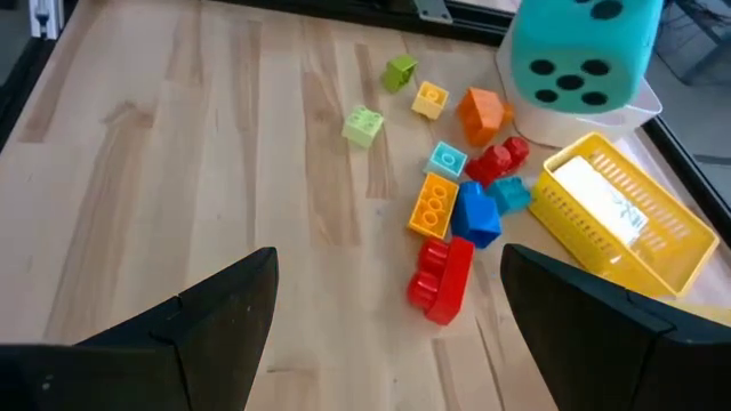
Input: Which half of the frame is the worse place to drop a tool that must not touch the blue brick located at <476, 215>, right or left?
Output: Right
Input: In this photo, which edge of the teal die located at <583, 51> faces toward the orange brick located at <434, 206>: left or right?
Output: Left
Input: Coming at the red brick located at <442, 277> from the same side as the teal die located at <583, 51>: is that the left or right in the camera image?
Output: Right
